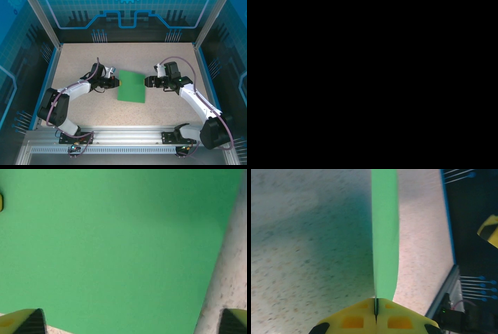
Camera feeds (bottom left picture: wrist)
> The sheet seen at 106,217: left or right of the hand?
Left, I think.
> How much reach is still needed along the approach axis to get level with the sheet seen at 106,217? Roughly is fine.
12 centimeters forward.
